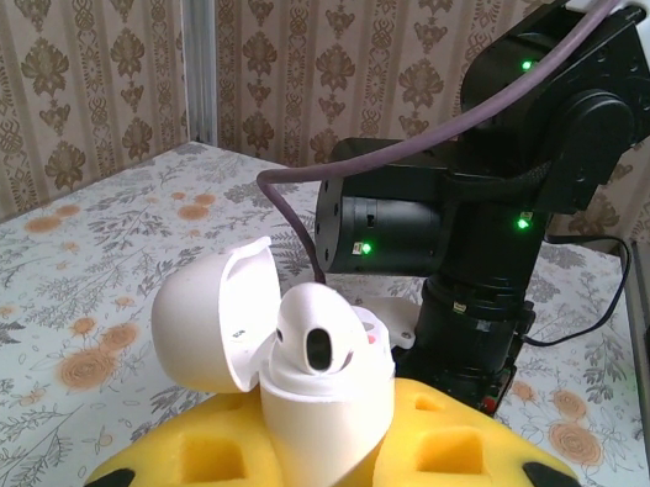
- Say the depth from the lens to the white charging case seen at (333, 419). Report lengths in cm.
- Maybe 6.5 cm.
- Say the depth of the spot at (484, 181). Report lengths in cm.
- Maybe 23.0 cm.
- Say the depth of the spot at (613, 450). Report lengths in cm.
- Maybe 37.8 cm.
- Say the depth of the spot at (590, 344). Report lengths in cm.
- Maybe 48.4 cm.
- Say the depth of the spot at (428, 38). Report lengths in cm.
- Maybe 67.8 cm.
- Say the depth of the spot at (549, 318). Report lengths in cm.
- Maybe 51.3 cm.
